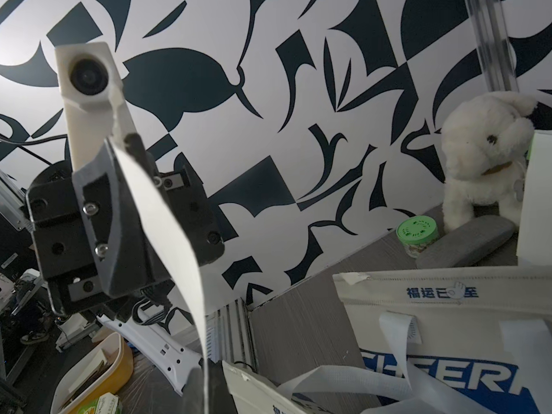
From the camera's viewpoint, the closer of point column 439, row 378 and point column 284, row 16 is point column 439, row 378.
In this image, the depth of point column 292, row 328 is roughly 65.8 centimetres.
Point column 437, row 271 appears at a camera distance of 28.5 centimetres.
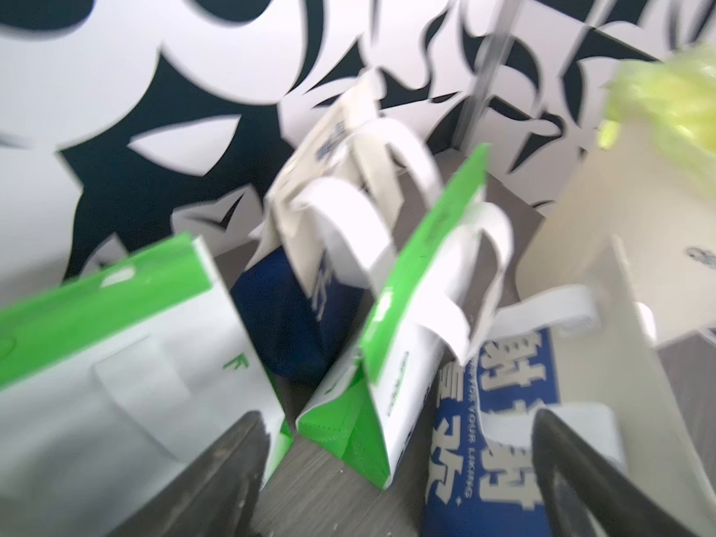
From the camera's viewpoint, the closer of point column 633, row 304 and point column 532, row 432 is point column 532, row 432.
In this image, the depth of point column 213, row 152 is roughly 40.9 centimetres.
Point column 398, row 501 appears at a camera distance of 31.5 centimetres.
